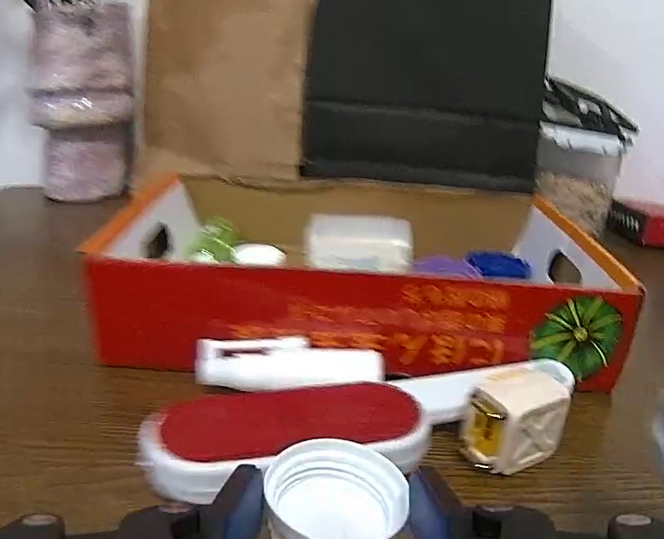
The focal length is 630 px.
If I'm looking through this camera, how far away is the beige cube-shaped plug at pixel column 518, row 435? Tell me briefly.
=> Its depth is about 0.278 m.
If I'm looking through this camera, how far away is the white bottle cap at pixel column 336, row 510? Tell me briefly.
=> Its depth is about 0.135 m.
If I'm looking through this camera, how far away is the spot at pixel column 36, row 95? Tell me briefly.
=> Its depth is about 0.659 m.
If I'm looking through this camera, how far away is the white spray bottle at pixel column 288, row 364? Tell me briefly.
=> Its depth is about 0.325 m.
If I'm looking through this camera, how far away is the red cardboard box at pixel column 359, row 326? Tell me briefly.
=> Its depth is about 0.342 m.
